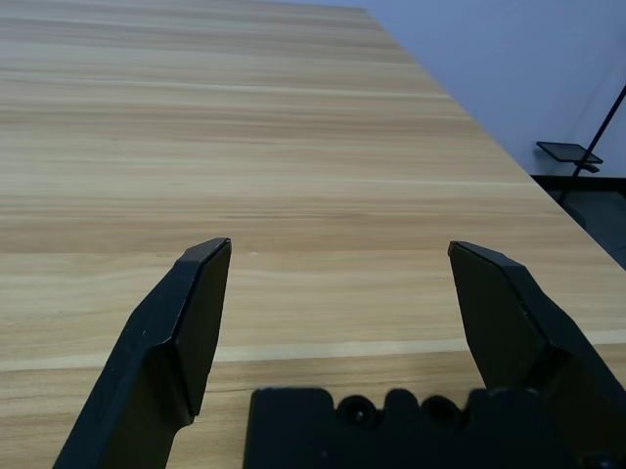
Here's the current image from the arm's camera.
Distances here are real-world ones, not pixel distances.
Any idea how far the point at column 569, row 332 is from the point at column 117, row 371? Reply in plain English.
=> Straight-line distance, the point at column 569, row 332 to the point at column 117, row 371: 9.2 cm.
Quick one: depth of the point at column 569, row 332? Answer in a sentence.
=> The distance between the lens and the point at column 569, row 332 is 8.1 cm.
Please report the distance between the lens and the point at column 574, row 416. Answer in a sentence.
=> The point at column 574, row 416 sits 7.6 cm from the camera.
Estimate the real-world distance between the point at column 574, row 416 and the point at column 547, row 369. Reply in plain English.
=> Straight-line distance, the point at column 574, row 416 to the point at column 547, row 369: 0.9 cm.
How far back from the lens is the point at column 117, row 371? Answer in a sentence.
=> In camera coordinates, the point at column 117, row 371 has a depth of 7.2 cm.
